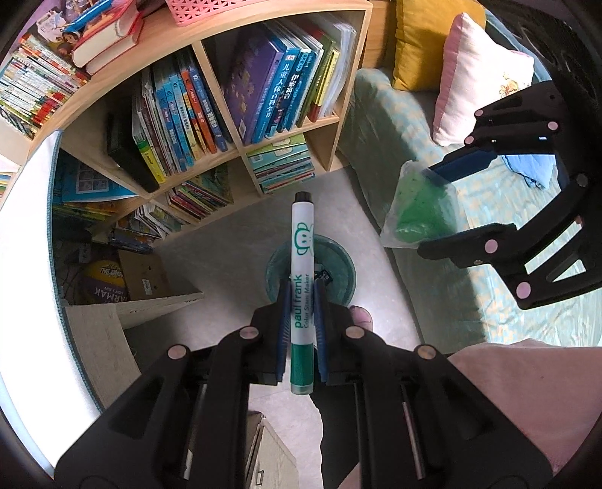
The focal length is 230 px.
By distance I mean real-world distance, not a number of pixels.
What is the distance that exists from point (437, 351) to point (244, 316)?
881 millimetres

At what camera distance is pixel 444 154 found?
18.34 inches

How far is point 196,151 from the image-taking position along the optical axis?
0.518 m

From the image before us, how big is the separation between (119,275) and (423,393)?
79.6 centimetres

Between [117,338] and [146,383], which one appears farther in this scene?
[117,338]

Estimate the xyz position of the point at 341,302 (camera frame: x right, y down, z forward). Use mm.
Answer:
(113, 193, 638)

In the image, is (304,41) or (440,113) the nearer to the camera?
(304,41)

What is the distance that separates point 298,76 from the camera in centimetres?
40.0

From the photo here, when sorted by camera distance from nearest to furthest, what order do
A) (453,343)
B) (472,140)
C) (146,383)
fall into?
(146,383)
(472,140)
(453,343)

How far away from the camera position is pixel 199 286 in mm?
864

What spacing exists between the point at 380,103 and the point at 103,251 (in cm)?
97.8

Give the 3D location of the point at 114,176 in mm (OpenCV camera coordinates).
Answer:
(-419, -130, 375)

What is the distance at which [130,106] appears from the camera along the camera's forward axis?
373 mm

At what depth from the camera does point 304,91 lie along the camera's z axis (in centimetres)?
44.5

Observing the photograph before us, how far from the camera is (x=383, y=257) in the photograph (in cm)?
90.3

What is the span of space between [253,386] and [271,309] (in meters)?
0.934

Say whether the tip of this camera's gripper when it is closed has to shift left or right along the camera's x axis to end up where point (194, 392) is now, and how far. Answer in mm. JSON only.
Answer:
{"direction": "left", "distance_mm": 36}

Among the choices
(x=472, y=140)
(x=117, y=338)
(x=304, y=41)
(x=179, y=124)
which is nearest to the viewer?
(x=472, y=140)

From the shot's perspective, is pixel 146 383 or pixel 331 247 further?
pixel 331 247

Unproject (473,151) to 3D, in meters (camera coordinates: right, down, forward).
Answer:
(0.105, -0.051, 0.106)

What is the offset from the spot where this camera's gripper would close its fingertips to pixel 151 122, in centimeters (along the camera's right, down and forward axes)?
(-30.1, -25.9, 22.0)

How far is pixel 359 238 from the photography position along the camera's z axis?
91.7 centimetres

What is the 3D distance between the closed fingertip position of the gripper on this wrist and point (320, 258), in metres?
0.665

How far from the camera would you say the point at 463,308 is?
0.507 meters

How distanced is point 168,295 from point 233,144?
0.658 metres

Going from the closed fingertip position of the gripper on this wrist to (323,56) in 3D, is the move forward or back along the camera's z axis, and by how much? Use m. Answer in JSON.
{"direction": "forward", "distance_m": 0.234}

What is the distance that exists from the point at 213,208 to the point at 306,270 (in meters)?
0.853
